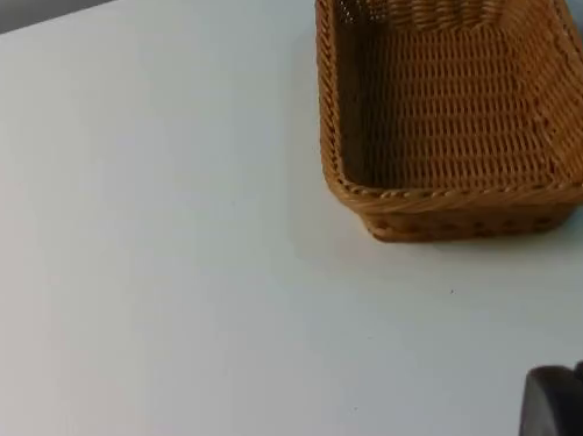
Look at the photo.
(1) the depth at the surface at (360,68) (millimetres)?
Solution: roughly 633 millimetres
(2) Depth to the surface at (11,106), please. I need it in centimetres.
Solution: roughly 66.2 centimetres
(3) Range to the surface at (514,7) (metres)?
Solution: roughly 0.626 metres
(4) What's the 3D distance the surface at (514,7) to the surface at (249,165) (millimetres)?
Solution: roughly 274 millimetres
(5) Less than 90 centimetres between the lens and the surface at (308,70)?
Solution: yes
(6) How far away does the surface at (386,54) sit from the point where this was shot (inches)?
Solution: roughly 25.4 inches
